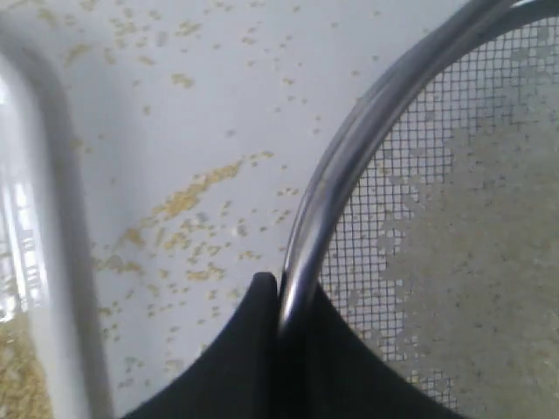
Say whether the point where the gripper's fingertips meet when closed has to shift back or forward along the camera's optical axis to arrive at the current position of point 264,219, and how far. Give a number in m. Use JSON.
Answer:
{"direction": "forward", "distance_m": 0.037}

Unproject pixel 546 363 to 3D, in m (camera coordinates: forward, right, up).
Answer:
(0.173, 0.107, -0.069)

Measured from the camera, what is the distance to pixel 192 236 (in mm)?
154

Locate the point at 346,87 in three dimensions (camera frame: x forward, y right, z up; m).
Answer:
(0.157, 0.025, 0.037)

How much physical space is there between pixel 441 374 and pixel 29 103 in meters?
0.179

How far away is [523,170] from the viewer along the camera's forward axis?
0.167m

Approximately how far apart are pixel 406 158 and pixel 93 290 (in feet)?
0.401

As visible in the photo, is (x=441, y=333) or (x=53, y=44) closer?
(x=53, y=44)

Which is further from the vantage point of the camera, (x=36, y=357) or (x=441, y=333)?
(x=441, y=333)

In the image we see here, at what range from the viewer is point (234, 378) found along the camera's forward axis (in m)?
0.070

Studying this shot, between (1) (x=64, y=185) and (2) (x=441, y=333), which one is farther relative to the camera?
(2) (x=441, y=333)

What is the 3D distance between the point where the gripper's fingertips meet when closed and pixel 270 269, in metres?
0.039

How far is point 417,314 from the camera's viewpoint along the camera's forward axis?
166 millimetres

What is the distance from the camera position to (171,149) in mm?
152

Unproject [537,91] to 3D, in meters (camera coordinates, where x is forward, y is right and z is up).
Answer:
(0.166, 0.099, 0.038)

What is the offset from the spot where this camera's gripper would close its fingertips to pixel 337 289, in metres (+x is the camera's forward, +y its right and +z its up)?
(0.042, 0.021, -0.005)

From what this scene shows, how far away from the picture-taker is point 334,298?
0.163m

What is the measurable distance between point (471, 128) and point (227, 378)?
136mm

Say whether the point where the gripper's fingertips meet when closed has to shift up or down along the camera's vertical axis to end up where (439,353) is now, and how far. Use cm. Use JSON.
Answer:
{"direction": "down", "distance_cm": 3.1}

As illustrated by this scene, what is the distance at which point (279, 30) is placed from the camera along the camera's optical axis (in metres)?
0.153

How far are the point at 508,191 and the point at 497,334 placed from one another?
56 mm

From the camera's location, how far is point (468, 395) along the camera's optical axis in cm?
17.0

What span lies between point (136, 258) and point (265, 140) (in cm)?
6.2

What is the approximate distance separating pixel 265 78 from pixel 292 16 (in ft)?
0.079

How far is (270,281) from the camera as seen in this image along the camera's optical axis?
108 millimetres
